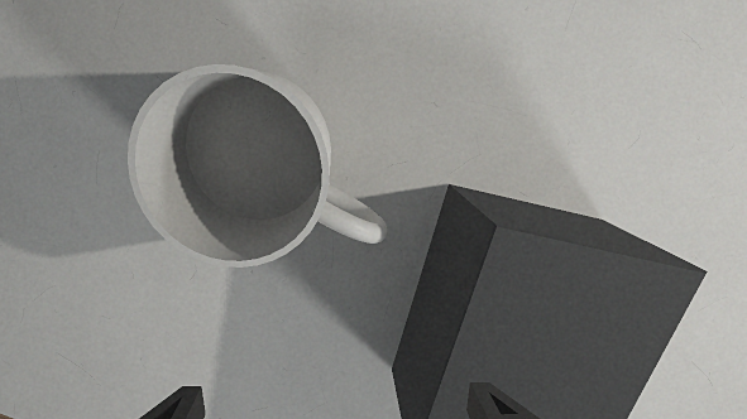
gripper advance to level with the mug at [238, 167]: 18 cm.
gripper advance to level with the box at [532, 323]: 9 cm.
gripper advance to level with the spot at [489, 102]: 18 cm.
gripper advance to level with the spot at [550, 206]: 18 cm.
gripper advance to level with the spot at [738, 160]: 18 cm.
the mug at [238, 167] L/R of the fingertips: Left.
